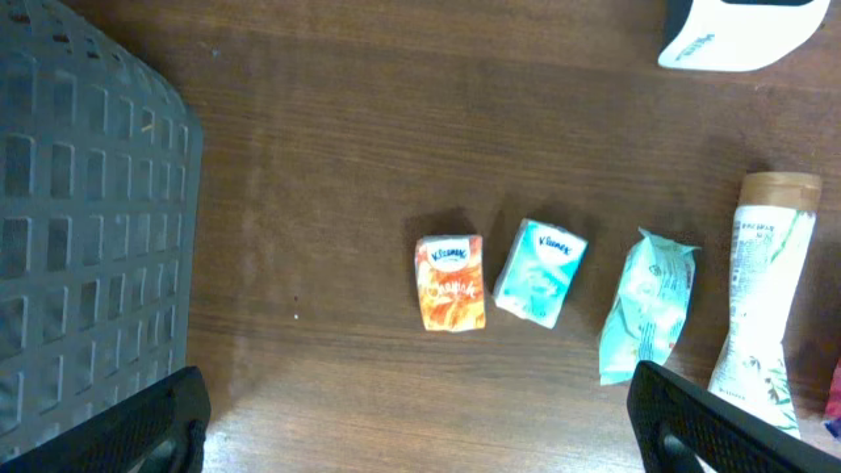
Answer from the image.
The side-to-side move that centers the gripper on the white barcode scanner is 22cm to the right.
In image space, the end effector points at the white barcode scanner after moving up.
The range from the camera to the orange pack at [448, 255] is 34cm.
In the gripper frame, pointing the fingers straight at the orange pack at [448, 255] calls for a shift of 2cm to the right and 9cm down.
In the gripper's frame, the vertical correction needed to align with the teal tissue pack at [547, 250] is 9cm down.
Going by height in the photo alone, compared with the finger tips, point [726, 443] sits lower.
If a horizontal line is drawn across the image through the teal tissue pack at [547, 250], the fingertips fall below it.
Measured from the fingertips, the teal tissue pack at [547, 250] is 26cm away.
